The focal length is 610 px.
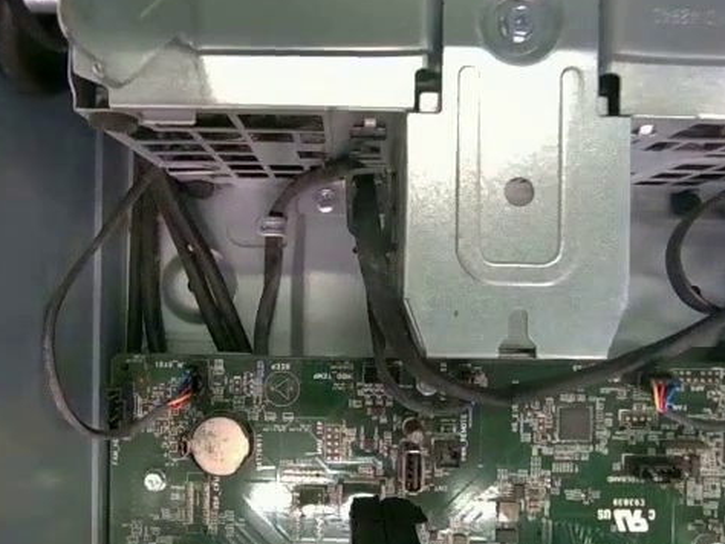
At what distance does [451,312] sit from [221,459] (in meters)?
0.113

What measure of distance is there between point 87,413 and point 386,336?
0.370 feet

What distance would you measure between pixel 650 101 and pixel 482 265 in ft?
0.171

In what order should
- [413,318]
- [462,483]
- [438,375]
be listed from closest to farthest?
1. [413,318]
2. [438,375]
3. [462,483]

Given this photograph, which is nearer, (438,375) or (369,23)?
(369,23)

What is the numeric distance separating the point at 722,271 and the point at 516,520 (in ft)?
0.396

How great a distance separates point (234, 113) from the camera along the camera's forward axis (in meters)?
0.138

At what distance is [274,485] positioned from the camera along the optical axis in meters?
0.209

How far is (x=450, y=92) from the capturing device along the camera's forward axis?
0.131 metres

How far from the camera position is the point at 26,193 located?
0.519ft

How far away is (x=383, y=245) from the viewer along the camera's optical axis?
14.3cm

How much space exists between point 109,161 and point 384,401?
126 mm

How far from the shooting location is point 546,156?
131 mm

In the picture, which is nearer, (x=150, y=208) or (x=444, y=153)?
(x=444, y=153)

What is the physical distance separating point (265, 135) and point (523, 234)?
0.070m

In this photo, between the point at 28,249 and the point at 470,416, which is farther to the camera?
the point at 470,416

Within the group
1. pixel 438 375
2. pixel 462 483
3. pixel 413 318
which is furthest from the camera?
pixel 462 483

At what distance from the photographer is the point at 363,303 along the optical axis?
0.225 meters

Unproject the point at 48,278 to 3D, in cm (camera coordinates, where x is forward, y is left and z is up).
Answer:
(17.0, 9.0, -0.2)

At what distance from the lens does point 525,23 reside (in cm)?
13.2

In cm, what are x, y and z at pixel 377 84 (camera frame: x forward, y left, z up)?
(13.4, -0.3, 4.1)

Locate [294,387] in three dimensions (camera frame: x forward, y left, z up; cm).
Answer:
(21.0, 2.4, -4.0)

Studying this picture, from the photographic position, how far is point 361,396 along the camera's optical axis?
21.1cm
